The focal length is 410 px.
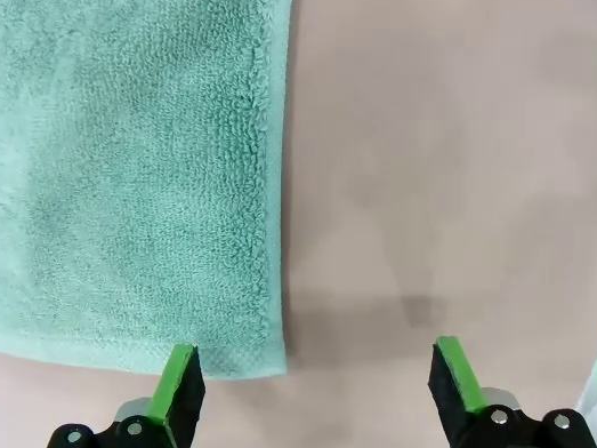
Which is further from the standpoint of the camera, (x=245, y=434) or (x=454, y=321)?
(x=245, y=434)

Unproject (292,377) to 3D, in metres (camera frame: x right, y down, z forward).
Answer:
(-0.003, 0.063, 0.162)

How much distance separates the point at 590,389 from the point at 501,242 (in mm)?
338

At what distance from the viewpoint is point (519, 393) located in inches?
6.40

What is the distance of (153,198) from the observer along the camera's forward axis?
0.460 ft

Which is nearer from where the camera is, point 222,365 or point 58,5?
point 58,5

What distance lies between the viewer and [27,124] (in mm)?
133

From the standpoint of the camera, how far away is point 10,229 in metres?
0.15

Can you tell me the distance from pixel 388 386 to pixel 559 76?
140 mm

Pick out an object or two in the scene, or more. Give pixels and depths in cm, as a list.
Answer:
- towel [113, 150]: 13.5 cm

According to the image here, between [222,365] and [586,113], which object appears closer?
[586,113]

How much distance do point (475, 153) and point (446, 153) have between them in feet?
0.04

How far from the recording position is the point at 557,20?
0.376 ft

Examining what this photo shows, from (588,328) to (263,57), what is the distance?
0.18 meters

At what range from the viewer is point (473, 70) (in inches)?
4.85

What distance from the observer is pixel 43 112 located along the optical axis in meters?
0.13

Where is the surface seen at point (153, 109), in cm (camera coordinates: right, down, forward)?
(-4.9, -3.9, 13.1)

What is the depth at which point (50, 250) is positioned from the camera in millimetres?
148
